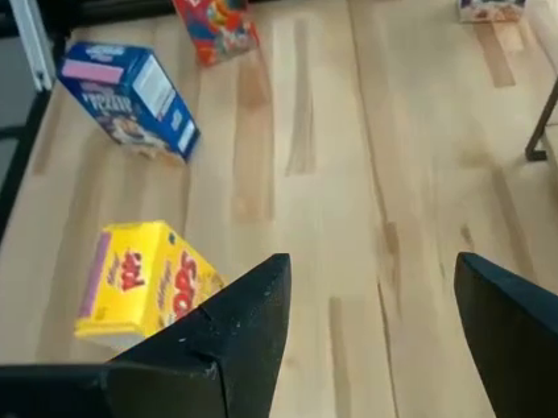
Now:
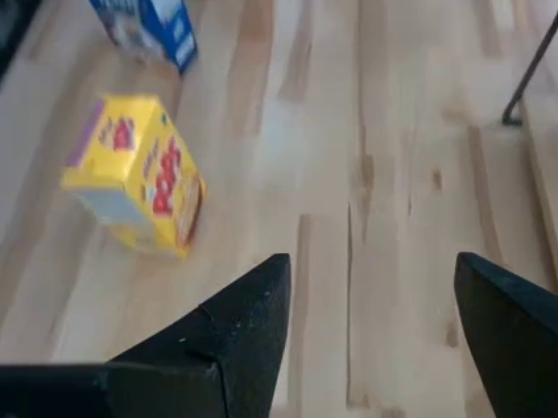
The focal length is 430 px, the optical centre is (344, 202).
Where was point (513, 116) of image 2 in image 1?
[538, 151]
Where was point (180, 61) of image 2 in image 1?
[182, 148]
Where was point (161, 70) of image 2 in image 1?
[166, 159]
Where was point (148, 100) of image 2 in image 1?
[153, 223]
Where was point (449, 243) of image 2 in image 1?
hidden
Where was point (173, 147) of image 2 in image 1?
[186, 260]
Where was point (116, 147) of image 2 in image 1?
[126, 286]
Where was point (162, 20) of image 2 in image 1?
[158, 115]
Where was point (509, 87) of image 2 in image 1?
[529, 122]
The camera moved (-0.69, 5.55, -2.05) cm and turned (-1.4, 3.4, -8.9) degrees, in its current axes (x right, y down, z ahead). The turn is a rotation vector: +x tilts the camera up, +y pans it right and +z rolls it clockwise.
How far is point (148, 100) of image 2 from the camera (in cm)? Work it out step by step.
Match in image 1: (153, 223)
Lens distortion: small
With the camera's turn undone = (153, 223) rotated by (1.4, -3.4, 8.9) degrees = (122, 180)
Shift in y = 180 - 100 = 80 px
Pixels from centre = 180 - 202 = -22 px
Depth = (focal length * move down - pixels from centre * move ahead) / shift = (430 * 5.55 - (-22) * (-2.05)) / 80 = (2386.5 - 45.1) / 80 = 2341.4 / 80 = 29.3 cm
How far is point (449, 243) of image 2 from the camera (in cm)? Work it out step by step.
Match in image 1: hidden, so can't triangulate
Depth ≈ 37.5 cm
